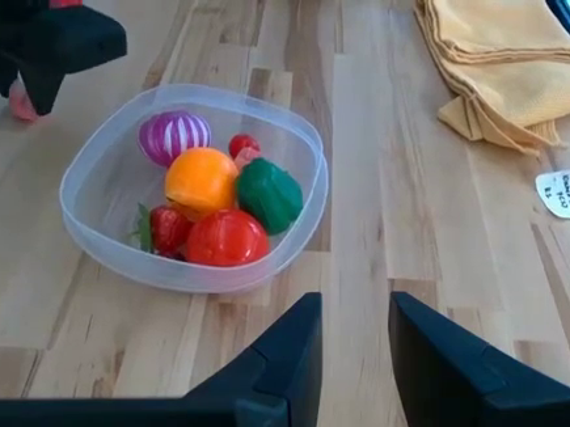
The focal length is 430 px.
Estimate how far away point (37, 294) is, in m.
0.282
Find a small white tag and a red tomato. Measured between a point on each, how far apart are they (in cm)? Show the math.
Small white tag: pixel (556, 182), depth ~ 40.9 cm
Red tomato: pixel (227, 240), depth ~ 27.9 cm
Gap across the image ~ 29.5 cm
Depth gap = 40.9 - 27.9 = 13.0 cm
Distance = sqrt(gap across the image**2 + depth gap**2) = sqrt(29.5**2 + 13.0**2) = 32.2 cm
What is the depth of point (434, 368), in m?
0.074
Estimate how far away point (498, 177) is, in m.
0.405
